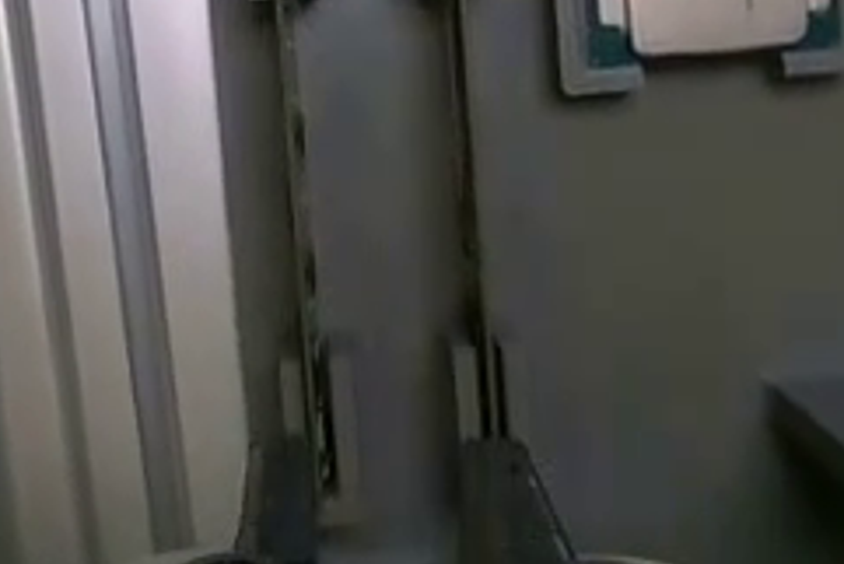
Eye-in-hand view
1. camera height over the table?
311 millimetres
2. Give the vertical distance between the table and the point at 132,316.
0 millimetres
